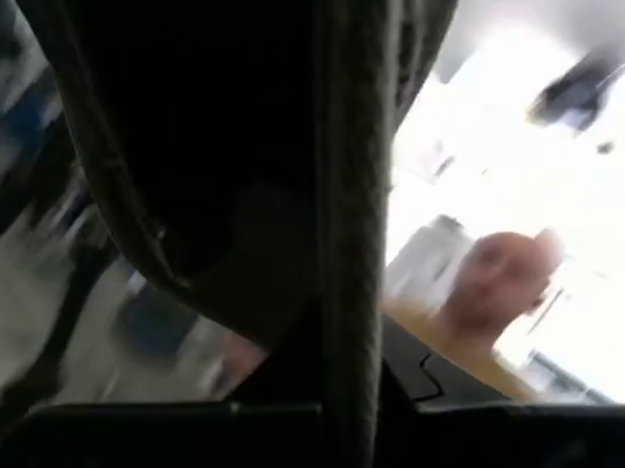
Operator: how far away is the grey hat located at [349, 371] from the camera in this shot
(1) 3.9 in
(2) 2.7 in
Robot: 2
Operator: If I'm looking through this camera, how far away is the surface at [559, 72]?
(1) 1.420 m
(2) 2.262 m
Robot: 2
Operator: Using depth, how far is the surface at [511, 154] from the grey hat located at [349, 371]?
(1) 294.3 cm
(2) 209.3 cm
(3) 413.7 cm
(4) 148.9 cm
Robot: 1
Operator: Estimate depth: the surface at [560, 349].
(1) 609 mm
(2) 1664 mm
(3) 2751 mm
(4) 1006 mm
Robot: 3
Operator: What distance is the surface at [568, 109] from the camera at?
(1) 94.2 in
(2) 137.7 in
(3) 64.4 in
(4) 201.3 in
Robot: 1
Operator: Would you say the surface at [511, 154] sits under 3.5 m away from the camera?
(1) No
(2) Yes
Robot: 2
